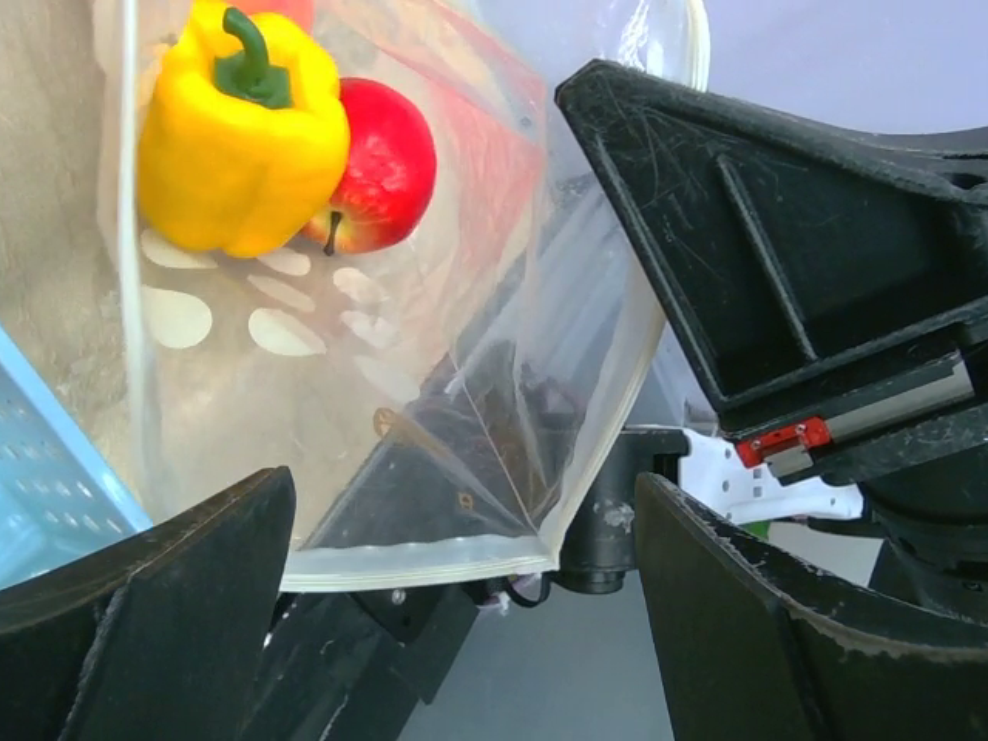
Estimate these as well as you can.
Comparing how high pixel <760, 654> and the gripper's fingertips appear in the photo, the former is lower.
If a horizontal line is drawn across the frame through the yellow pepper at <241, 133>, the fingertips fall below it.
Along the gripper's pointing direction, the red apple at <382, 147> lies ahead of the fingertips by 17.6 centimeters.
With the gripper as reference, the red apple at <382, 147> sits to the left.
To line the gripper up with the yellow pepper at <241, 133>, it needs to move 7.6 centimeters to the left.
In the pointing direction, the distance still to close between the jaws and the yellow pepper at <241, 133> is 12.2 centimeters.
